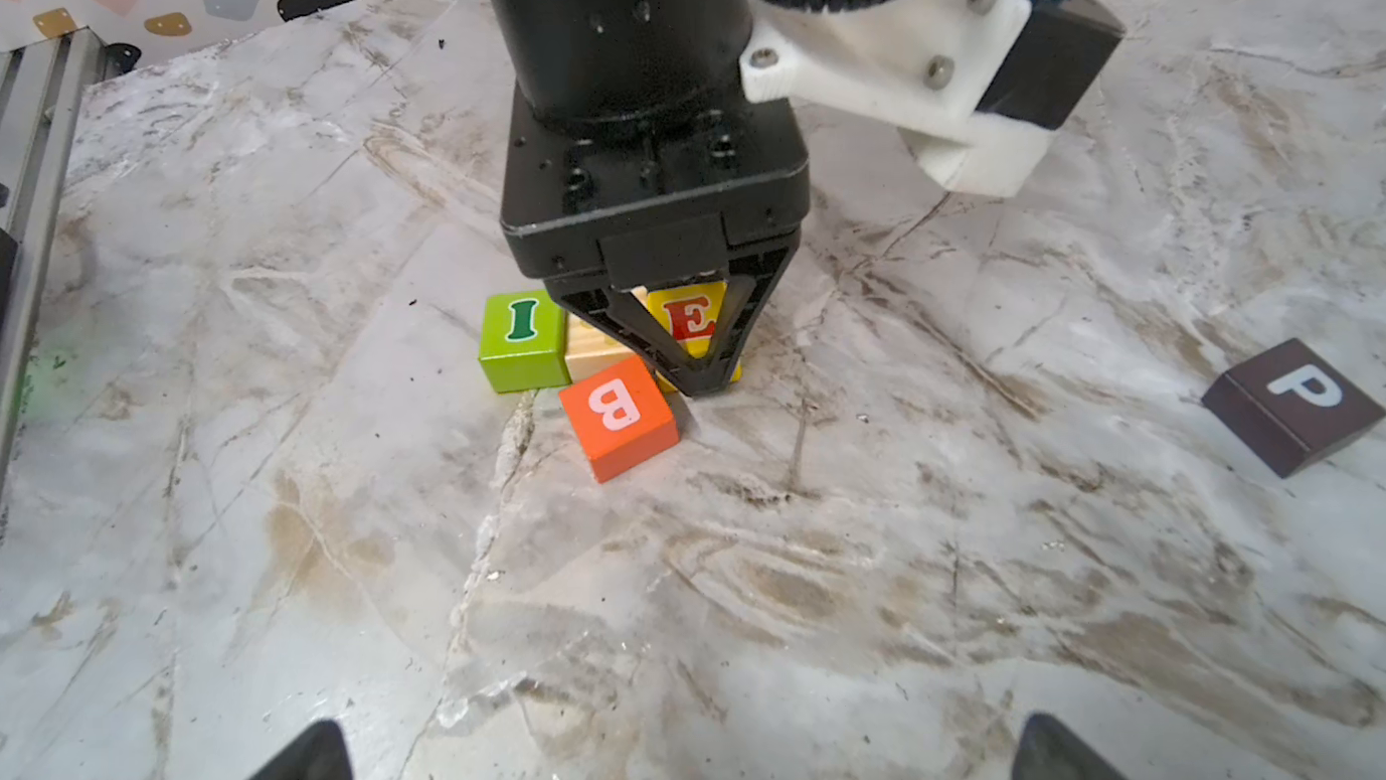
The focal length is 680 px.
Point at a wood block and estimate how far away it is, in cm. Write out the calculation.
Position in the image: (1291, 407)
Edges: (1251, 449), (1331, 366)
Size in pixels = √((1331 − 1251)² + (449 − 366)²) = 115 px
True size ≈ 3.3 cm
Depth = focal length × true size ÷ size in pixels = 680 × 3.3 ÷ 115 = 19.5 cm
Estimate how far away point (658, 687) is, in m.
0.182
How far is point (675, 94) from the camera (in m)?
0.144
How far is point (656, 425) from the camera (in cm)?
21.3
